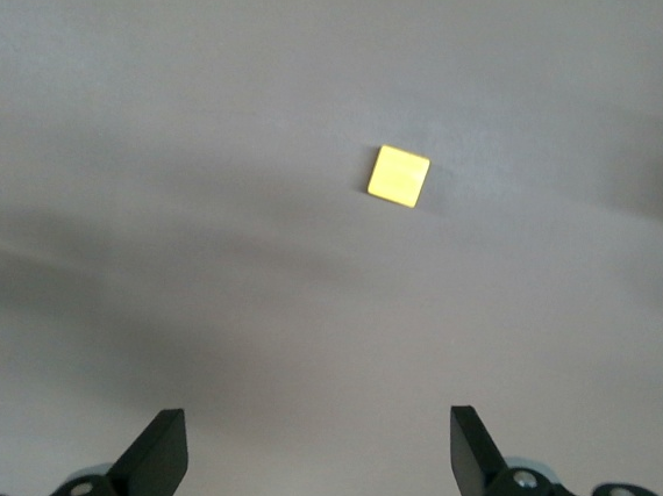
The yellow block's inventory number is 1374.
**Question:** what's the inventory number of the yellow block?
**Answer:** The yellow block's inventory number is 1374.

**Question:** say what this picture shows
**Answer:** A small yellow block sits on a plain grey surface, with two black gripper fingers showing at the bottom edge.

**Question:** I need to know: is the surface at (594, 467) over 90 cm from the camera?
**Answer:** no

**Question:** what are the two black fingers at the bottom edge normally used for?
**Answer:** Gripping and picking up objects

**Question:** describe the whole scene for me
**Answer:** The view looks onto a mostly empty grey surface with soft, blurry shadows across it. A single yellow block lies a little above and right of the center. Two dark gripper fingers poke in from the bottom left and bottom right, and nothing is held between them.

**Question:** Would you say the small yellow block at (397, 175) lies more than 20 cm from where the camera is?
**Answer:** yes

